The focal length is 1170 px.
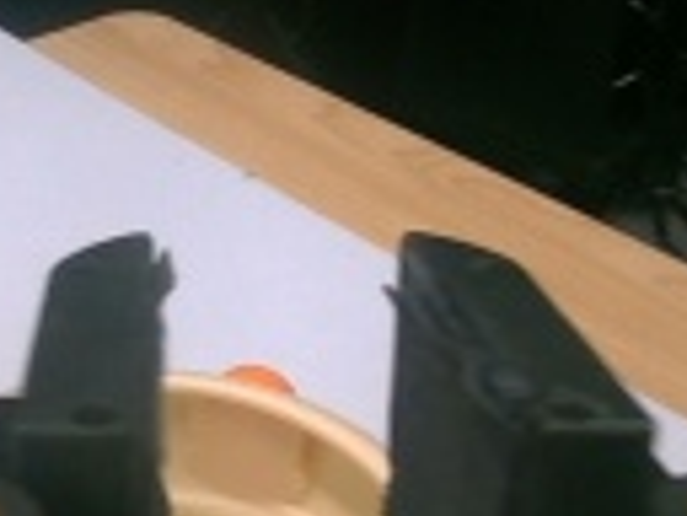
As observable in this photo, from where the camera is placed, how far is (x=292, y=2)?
4.965 ft

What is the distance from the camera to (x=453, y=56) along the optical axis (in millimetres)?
1715

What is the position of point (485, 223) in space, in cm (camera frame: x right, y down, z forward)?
(5.2, -1.3, 45.8)

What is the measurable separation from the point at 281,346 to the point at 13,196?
125 millimetres

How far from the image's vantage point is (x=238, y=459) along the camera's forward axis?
7.70 inches

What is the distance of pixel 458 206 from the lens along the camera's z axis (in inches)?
18.36

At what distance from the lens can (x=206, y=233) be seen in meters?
0.40

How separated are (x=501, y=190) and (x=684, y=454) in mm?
175

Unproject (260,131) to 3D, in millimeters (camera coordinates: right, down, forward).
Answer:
(-37, -54, 503)

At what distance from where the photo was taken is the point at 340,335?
0.36 metres

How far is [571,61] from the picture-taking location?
1.65 metres

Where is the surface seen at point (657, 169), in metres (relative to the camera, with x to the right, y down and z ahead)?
(0.467, -0.134, 1.858)

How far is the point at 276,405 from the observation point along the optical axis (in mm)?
184

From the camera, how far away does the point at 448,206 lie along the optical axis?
1.527ft

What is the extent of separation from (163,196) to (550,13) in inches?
50.85
